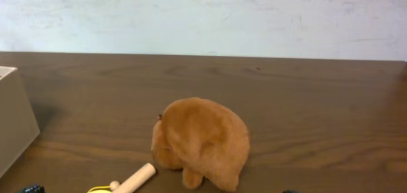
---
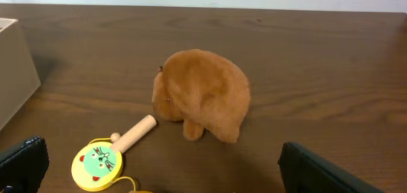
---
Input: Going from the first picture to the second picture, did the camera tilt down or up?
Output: down
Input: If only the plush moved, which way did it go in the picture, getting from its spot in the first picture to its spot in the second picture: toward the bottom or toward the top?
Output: toward the top
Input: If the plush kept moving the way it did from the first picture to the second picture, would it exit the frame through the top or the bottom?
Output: the top
